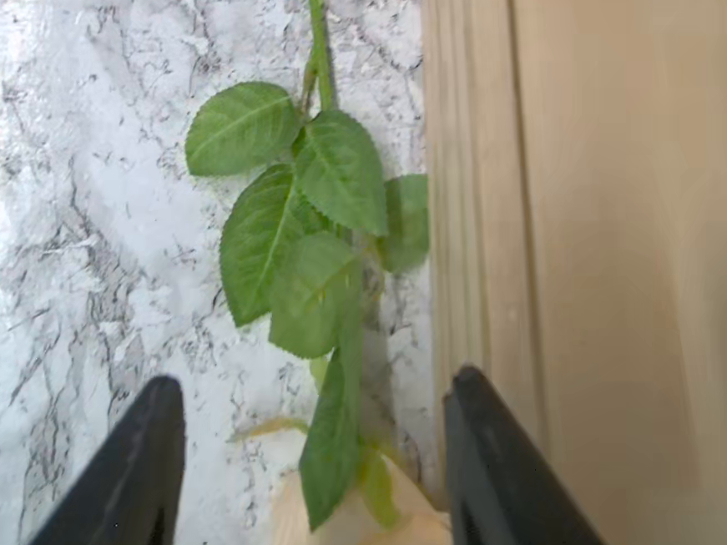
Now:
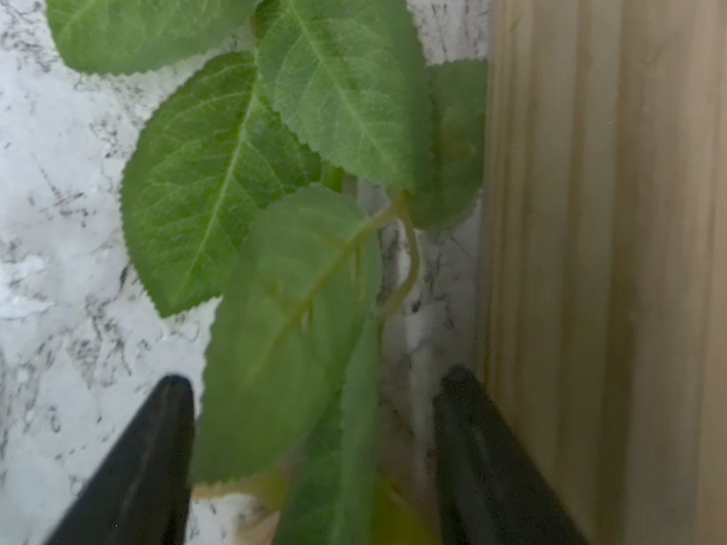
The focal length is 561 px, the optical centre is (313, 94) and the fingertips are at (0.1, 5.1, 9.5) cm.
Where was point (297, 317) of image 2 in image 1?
[316, 295]
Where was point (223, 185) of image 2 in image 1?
[275, 238]
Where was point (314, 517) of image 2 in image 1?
[328, 422]
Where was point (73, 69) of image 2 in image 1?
[194, 176]
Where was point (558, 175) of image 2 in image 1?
[459, 230]
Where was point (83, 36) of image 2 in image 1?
[204, 155]
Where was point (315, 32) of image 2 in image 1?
[324, 154]
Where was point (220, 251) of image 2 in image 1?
[272, 279]
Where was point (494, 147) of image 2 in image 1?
[432, 223]
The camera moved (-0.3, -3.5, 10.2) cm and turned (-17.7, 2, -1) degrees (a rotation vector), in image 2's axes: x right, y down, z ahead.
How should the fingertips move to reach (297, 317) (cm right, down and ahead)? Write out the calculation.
Match in image 1: (316, 295)
Lens distortion: small
With the camera's turn undone = (316, 295) rotated by (17.7, -2, 1) degrees = (295, 114)
Parallax in y = 114 − 317 = -203 px
Pixels from centre = 114 − 94 = 20 px
Depth = (focal length × move down − pixels from centre × move ahead) ÷ parallax = (561 × (-3.5) − 20 × 10.2) ÷ (-203) = (-1963.5 − 204) ÷ (-203) = -2167.5 ÷ (-203) = 10.7 cm
Right of the camera ≈ -0.3 cm
Down from the camera ≈ 3.9 cm
From the fingertips = (right, down, depth) − fingertips = (-0.3, 3.9, 10.7) − (0.1, 5.1, 9.5) = (-0.4, -1.2, 1.2) cm
Is that point where the fingertips would close? maybe
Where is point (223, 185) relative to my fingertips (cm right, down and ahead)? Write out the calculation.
Match in image 1: (275, 238)
Lens distortion: small, but non-square pixels can throw off triangulation
Depth ≈ 11.9 cm
Right of the camera = (x − centre x) × depth ÷ focal length = (223 − 313) × 11.9 ÷ 561 = -1.9 cm
Down from the camera = (y − centre y) × depth ÷ focal length = (185 − 94) × 11.9 ÷ 561 = 1.9 cm
From the fingertips = (right, down, depth) − fingertips = (-1.9, 1.9, 11.9) − (0.1, 5.1, 9.5) = (-2.0, -3.2, 2.4) cm
Is that point where the fingertips would close? no
